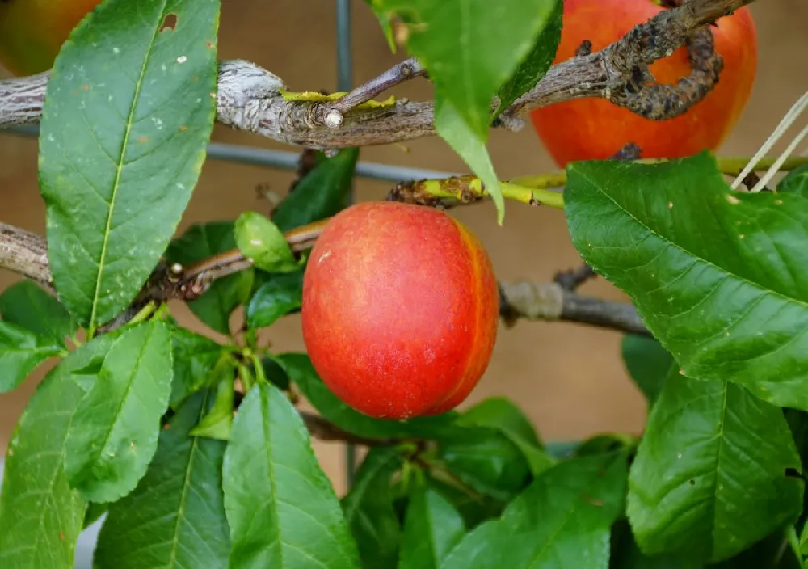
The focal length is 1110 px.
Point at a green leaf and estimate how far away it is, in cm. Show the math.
Pixel: (711, 471)
Endpoints: (679, 554), (745, 389)
Span in the image = sqrt((745 - 679)**2 + (554 - 389)**2) = 178 px
True span ~ 5.3 cm
Depth = focal length * true span / span in the image = 1110 * 5.3 / 178 = 33.1 cm
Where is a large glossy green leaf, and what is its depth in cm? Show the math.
Pixel: (349, 414)
Endpoints: (275, 359), (439, 435)
Span in the image = sqrt((439 - 275)**2 + (435 - 359)**2) = 181 px
True span ~ 5.9 cm
Depth = focal length * true span / span in the image = 1110 * 5.9 / 181 = 36.2 cm
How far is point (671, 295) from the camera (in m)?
0.283
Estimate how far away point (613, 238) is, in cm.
29.1
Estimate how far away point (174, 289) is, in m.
0.342
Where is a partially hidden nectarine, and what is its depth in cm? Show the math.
Pixel: (398, 309)
Endpoints: (379, 202), (418, 414)
Span in the image = sqrt((418 - 379)**2 + (414 - 202)**2) = 216 px
True span ~ 5.9 cm
Depth = focal length * true span / span in the image = 1110 * 5.9 / 216 = 30.3 cm
